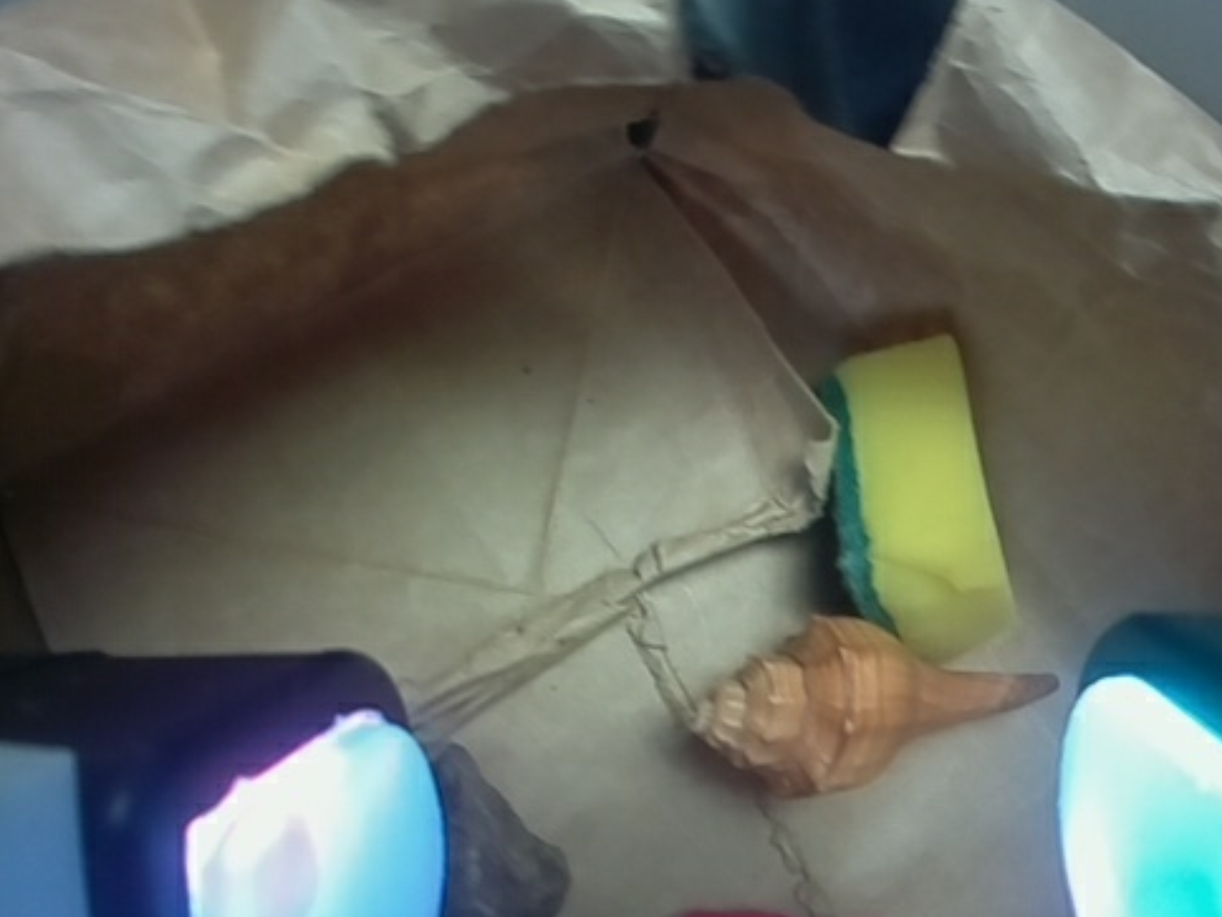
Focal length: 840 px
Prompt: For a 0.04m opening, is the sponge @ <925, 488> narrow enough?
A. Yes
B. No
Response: A. Yes

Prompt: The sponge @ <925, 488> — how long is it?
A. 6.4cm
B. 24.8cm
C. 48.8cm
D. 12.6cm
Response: A. 6.4cm

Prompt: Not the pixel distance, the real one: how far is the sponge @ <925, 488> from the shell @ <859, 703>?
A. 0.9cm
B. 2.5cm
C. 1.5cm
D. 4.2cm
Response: D. 4.2cm

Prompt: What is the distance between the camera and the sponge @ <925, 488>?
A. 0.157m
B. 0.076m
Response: A. 0.157m

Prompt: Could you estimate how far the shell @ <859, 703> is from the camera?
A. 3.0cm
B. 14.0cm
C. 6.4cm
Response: B. 14.0cm

